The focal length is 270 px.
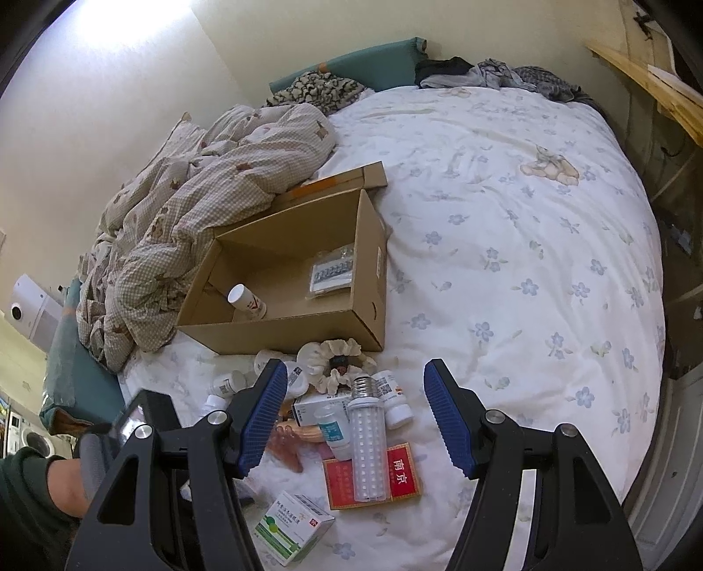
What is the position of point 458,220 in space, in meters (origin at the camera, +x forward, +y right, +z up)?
(0.363, 0.151, 0.104)

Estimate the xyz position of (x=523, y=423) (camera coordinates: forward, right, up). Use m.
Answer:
(0.199, 0.162, -0.125)

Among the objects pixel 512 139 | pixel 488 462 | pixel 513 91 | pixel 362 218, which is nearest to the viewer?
pixel 488 462

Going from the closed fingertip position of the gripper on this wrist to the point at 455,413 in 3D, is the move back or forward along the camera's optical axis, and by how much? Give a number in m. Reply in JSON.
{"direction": "back", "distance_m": 0.047}

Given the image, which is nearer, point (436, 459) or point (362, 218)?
point (436, 459)

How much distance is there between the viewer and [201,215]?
42.5cm

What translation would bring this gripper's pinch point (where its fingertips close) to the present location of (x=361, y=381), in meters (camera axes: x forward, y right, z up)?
(0.120, 0.007, -0.049)

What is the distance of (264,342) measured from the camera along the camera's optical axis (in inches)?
12.73

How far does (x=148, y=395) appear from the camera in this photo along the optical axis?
142 mm

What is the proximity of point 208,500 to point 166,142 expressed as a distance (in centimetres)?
173.9

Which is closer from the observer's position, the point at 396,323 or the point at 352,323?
the point at 352,323

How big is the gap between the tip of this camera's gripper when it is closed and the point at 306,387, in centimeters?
15.8

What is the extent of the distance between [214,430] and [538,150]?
23.03 inches

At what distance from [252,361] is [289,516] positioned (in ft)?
0.743

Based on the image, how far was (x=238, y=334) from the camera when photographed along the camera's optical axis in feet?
1.026

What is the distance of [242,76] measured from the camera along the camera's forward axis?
122.8cm

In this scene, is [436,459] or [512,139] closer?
[436,459]

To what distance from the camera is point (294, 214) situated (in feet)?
1.242

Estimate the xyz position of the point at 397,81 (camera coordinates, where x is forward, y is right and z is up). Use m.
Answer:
(0.851, 0.181, 0.859)

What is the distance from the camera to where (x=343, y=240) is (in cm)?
40.8

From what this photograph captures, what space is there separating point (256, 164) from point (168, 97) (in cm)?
137.5

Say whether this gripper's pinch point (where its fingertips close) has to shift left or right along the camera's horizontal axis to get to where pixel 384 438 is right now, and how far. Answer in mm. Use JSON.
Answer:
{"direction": "right", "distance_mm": 26}

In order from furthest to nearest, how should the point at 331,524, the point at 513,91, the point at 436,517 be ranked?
the point at 513,91 > the point at 331,524 > the point at 436,517

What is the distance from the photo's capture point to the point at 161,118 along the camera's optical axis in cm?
103.8

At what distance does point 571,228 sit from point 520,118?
1.323 feet

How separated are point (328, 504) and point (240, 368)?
0.232 m

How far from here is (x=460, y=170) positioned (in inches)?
16.86
